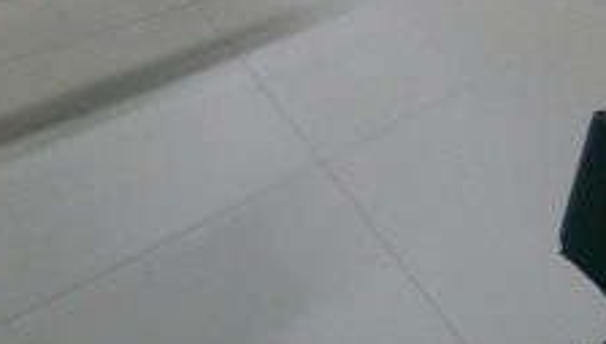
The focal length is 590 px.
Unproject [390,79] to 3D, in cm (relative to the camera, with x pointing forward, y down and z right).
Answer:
(25.9, -3.9, 3.7)

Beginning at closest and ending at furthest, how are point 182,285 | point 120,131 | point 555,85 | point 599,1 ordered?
point 182,285, point 120,131, point 555,85, point 599,1

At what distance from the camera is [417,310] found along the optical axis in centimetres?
20.5

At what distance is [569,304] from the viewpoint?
0.225m

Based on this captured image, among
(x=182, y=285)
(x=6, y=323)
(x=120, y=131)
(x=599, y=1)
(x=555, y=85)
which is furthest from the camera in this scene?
(x=599, y=1)

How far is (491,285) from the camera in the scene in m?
0.219

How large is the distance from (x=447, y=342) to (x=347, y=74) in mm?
115

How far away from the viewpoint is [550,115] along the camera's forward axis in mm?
275

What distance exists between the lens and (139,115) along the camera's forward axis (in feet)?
0.705

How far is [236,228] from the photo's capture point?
201mm

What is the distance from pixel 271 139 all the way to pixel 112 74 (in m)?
0.067

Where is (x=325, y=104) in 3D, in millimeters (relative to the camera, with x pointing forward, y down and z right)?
(242, -27, 9)

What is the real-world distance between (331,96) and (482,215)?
75 millimetres

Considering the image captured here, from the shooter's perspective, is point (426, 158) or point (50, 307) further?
point (426, 158)

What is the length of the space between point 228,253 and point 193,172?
0.110 ft

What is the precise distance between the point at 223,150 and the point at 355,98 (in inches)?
2.51

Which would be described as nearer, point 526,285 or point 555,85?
point 526,285

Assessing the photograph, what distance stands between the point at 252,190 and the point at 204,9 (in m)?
0.091

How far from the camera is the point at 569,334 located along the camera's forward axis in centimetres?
21.8

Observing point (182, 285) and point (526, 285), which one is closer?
point (182, 285)

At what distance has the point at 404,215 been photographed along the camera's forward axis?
0.225 m

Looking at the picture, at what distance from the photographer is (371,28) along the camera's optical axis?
273mm

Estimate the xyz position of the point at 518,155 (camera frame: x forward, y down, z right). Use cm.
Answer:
(25.7, -0.7, 8.9)
